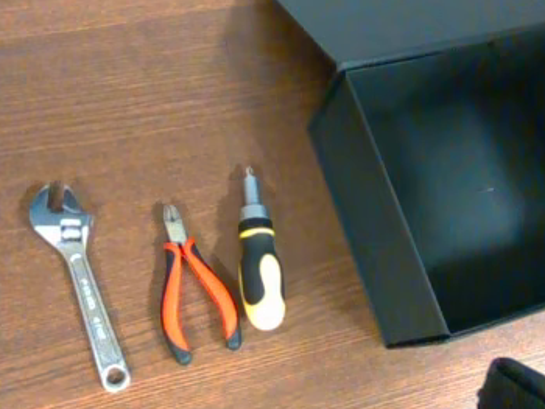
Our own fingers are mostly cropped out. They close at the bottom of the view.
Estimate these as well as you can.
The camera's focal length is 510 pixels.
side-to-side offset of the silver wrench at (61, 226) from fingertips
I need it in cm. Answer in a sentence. I need to move sideways to line up with the silver wrench at (61, 226), and the move is 11.5 centimetres to the left.
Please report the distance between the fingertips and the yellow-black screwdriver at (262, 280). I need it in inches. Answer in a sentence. The straight-line distance between the gripper tips and the yellow-black screwdriver at (262, 280) is 9.5 inches.
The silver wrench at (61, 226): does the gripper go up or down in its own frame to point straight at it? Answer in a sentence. In the end effector's frame, pointing straight at the silver wrench at (61, 226) requires the gripper to move down.
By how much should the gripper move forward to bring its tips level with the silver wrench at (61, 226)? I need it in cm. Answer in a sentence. The axial distance from the jaws to the silver wrench at (61, 226) is 23.9 centimetres.
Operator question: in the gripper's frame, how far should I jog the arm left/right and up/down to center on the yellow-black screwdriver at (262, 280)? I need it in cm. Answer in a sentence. To center the yellow-black screwdriver at (262, 280) on the tool axis, the gripper moves 2.3 centimetres to the right and 11.6 centimetres down.
